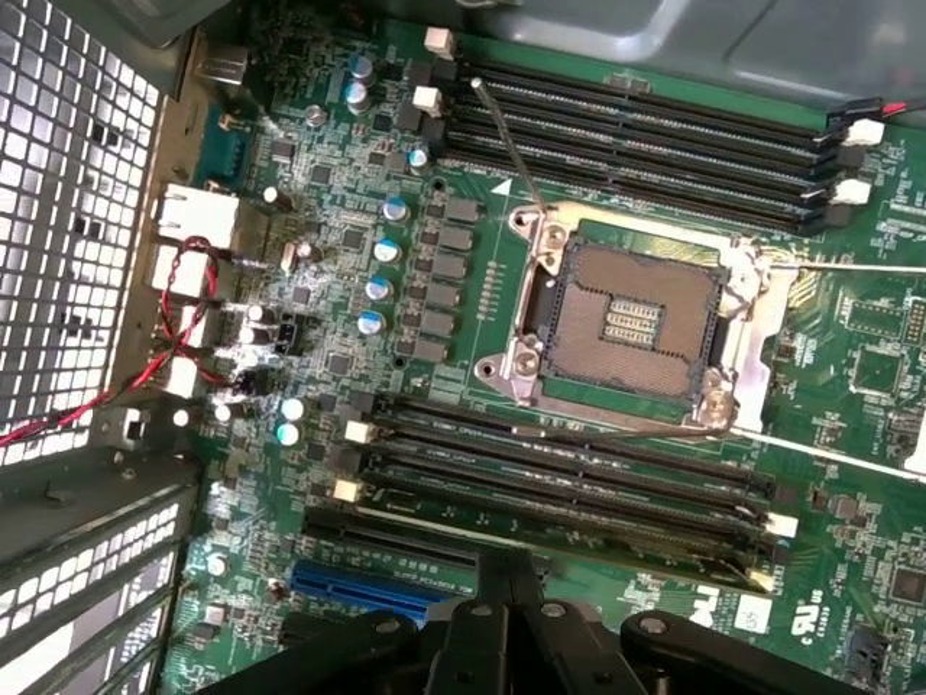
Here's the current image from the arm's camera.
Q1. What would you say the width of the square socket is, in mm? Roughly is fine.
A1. The physical width of the square socket comes out to 58mm.

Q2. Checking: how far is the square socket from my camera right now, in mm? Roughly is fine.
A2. The depth at the square socket is 207mm.

